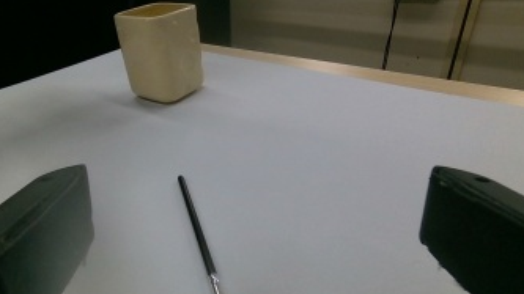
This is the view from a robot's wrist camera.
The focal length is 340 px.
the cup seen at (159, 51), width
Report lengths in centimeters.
10.1 centimeters

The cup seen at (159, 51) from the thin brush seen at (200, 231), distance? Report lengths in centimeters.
24.4 centimeters

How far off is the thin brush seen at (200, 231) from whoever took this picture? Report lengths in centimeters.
24.4 centimeters

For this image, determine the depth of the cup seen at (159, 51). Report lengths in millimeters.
402 millimeters

